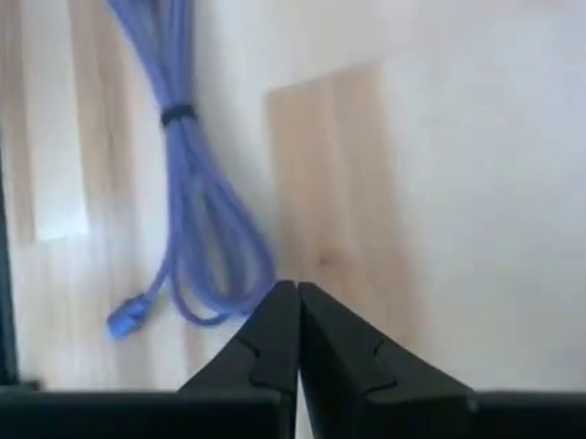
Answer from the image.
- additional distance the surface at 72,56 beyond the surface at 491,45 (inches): 3.2
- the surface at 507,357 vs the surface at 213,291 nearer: surface at 507,357
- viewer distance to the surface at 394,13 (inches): 5.6
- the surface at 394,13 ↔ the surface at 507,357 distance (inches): 4.2
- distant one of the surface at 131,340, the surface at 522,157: surface at 131,340
